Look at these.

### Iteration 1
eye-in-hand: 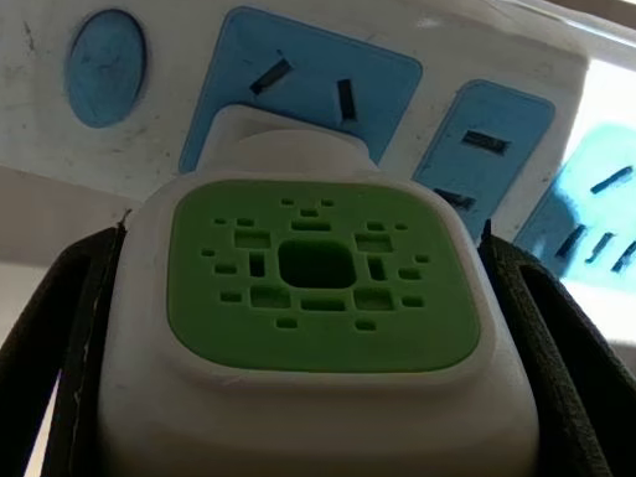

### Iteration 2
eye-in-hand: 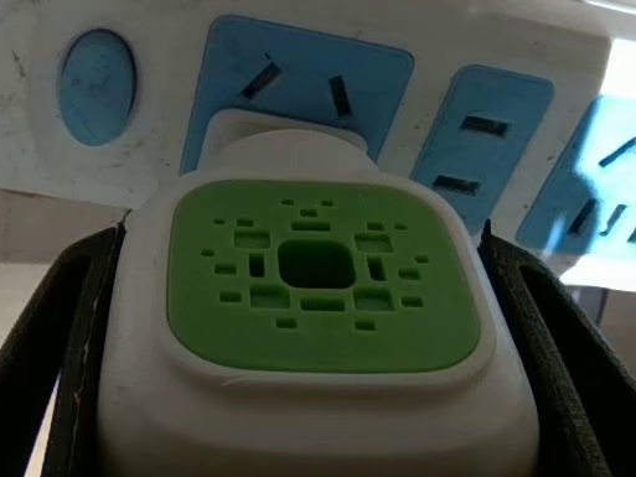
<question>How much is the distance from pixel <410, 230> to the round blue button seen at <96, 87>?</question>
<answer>About 67 millimetres, straight-line.</answer>
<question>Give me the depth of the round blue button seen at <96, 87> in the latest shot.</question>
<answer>Roughly 135 millimetres from the viewpoint.</answer>
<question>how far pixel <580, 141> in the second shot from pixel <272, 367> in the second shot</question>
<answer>My estimate is 96 millimetres.</answer>
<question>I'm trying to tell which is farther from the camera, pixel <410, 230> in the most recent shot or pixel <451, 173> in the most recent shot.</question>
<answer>Pixel <451, 173> in the most recent shot.</answer>
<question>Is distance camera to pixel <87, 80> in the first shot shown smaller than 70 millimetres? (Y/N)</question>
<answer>N.</answer>
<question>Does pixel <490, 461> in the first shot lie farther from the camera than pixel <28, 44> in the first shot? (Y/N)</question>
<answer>N.</answer>
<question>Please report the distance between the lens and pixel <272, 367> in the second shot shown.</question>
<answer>It's about 78 millimetres away.</answer>
